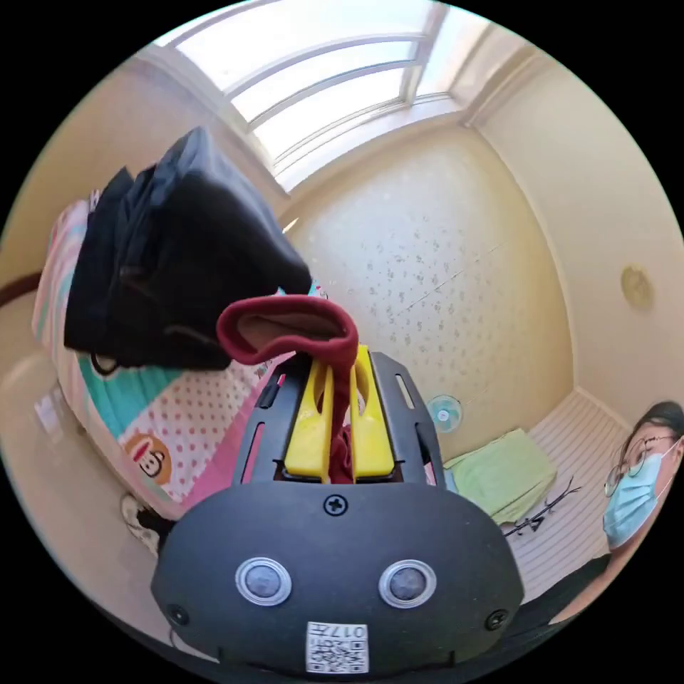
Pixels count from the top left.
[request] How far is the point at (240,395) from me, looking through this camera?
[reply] Somewhere near 360 millimeters.
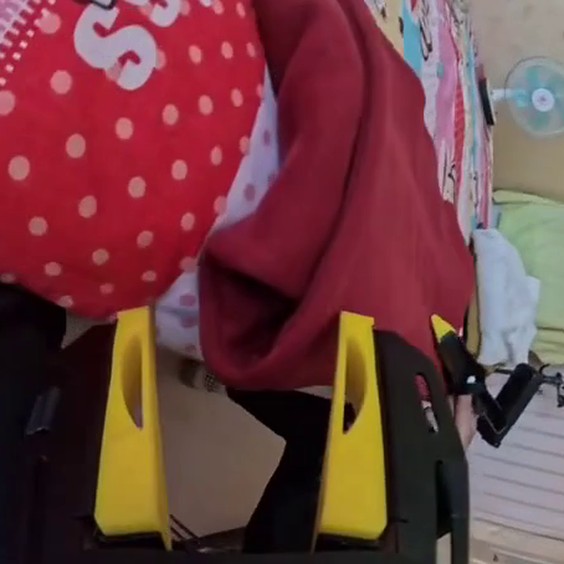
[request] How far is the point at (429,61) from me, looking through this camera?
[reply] Somewhere near 568 millimeters.
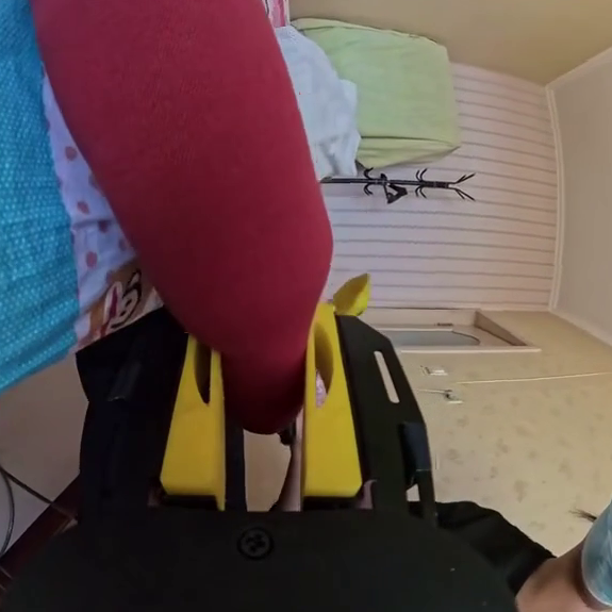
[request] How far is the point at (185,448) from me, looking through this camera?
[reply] Somewhere near 65 millimeters.
